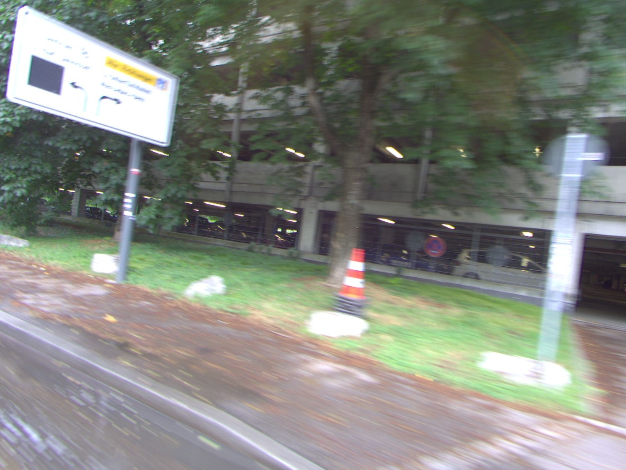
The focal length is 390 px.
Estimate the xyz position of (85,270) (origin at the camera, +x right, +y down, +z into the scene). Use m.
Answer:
(-4.82, 0.73, 8.41)

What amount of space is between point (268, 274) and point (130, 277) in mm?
3113

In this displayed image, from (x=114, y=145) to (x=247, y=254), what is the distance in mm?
5366

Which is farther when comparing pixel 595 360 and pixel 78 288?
pixel 78 288

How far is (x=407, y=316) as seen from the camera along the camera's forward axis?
6680 mm

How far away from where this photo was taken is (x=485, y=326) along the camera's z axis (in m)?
6.44

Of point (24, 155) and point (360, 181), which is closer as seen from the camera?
point (360, 181)

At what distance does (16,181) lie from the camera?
1059 cm

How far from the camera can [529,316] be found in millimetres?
7973

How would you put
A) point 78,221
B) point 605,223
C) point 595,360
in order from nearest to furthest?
point 595,360 < point 605,223 < point 78,221

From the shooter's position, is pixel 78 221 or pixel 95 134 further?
pixel 78 221

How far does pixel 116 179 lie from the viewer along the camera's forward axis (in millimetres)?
10978

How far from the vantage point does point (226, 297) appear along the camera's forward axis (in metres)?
6.94

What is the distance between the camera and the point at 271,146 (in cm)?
951

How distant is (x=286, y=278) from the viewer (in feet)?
29.5

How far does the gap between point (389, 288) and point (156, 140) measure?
576 centimetres

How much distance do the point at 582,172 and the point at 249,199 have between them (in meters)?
12.4

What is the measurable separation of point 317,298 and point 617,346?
5773 millimetres

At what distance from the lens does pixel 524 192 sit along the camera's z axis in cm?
1015

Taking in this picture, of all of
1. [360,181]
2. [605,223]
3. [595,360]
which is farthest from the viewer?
[605,223]

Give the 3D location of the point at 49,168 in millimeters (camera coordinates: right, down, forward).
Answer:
(-7346, -1776, 11204)

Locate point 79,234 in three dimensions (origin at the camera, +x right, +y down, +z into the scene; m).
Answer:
(-9.08, -0.01, 15.48)

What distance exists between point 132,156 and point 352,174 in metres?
7.65
